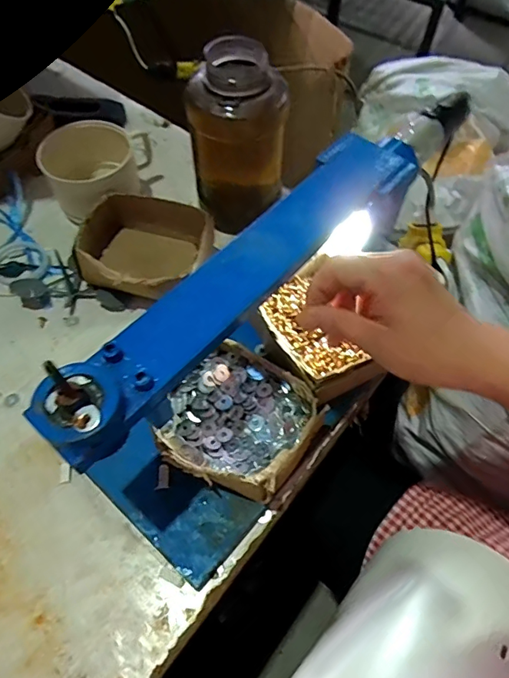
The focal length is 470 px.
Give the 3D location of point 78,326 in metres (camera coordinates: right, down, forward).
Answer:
(-0.194, -0.014, 0.513)

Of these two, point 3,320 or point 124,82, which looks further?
point 124,82

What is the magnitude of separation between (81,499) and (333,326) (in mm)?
274

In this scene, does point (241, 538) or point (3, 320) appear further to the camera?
point (3, 320)

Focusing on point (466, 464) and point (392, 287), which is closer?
point (392, 287)

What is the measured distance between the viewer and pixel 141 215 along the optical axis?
1.816 ft

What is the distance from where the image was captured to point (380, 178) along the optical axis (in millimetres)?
383

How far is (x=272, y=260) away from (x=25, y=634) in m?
0.35

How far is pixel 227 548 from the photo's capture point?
0.39 metres

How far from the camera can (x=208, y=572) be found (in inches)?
14.88

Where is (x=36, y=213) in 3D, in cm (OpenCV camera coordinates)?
(-28.2, -16.2, 60.3)

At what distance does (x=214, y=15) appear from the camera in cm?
118.1

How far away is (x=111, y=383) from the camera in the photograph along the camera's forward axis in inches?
10.70

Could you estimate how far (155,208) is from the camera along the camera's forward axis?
545 millimetres

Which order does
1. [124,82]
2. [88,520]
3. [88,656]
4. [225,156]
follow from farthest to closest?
1. [124,82]
2. [225,156]
3. [88,520]
4. [88,656]

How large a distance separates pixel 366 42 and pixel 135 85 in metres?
1.56

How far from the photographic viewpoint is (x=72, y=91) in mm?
707

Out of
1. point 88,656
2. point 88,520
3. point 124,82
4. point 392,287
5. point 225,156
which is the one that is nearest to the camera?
point 392,287

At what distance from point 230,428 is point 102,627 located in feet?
0.60

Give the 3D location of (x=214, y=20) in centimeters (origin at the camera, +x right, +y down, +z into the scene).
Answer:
(-10.1, -81.2, 118.9)

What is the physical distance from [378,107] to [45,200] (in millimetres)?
801

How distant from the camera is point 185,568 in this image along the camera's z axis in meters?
0.38

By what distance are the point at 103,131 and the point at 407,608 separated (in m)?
0.57
